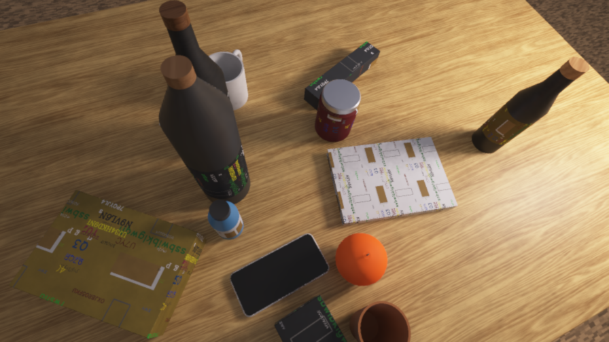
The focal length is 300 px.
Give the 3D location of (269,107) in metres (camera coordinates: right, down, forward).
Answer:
(-0.076, -0.138, 0.662)

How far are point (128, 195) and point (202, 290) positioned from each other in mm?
225

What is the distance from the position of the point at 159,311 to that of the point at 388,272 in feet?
1.21

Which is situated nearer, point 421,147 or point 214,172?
point 214,172

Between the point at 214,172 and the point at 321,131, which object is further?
the point at 321,131

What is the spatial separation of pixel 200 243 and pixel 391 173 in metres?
0.37

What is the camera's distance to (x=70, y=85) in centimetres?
65.0

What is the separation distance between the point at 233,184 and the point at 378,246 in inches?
9.94

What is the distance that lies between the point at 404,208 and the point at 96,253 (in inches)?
20.25

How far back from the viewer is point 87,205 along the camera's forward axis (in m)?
0.49

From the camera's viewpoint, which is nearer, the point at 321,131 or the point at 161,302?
the point at 161,302

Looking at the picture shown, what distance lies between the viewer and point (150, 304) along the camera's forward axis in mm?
437

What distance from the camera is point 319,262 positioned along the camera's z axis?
1.726 feet

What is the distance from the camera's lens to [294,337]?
408mm

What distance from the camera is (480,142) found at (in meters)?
0.64

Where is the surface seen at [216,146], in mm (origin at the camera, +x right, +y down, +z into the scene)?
(-108, -30, 373)

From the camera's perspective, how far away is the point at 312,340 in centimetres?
40.8

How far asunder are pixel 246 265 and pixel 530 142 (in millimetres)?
655

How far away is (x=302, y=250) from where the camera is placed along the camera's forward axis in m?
0.53

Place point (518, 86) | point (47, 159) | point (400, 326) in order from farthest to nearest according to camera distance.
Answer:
point (518, 86) > point (47, 159) > point (400, 326)

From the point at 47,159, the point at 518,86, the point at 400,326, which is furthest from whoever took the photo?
the point at 518,86

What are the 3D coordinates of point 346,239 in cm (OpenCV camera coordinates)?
(6.9, 11.2, 49.6)

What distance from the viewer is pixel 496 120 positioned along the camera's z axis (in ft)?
1.93
